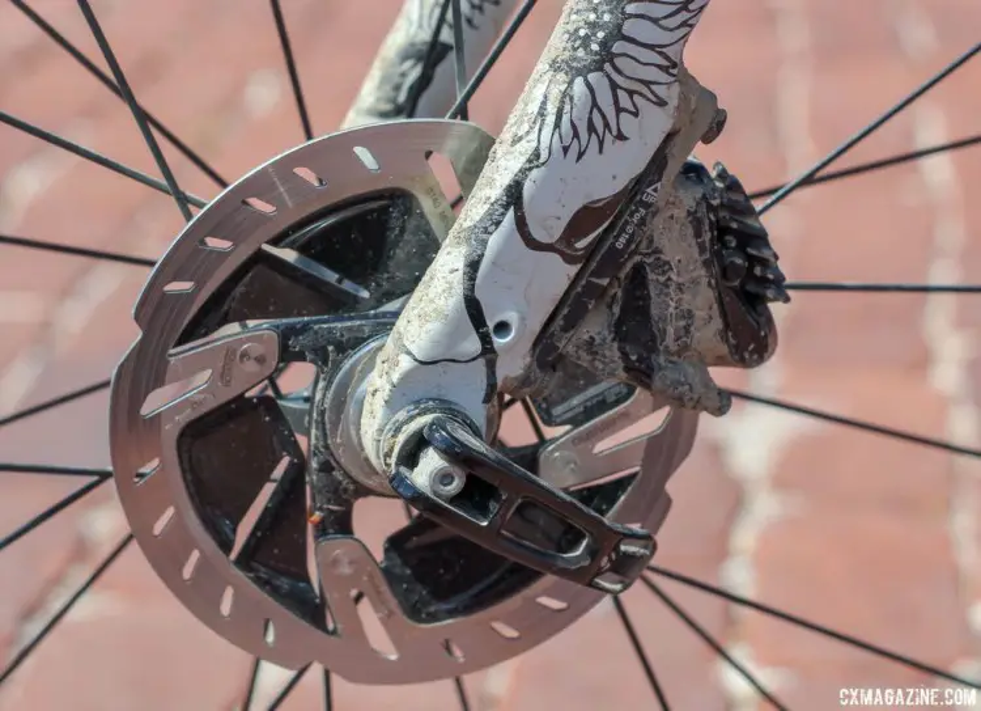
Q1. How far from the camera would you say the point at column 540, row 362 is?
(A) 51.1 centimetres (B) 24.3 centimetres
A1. A

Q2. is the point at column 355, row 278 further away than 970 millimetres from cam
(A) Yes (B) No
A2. B

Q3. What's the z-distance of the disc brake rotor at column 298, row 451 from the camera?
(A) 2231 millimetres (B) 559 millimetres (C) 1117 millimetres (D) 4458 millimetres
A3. B

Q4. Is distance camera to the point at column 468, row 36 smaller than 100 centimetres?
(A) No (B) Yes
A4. B

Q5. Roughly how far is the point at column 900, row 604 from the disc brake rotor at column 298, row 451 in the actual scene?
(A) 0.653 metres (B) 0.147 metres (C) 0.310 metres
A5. C

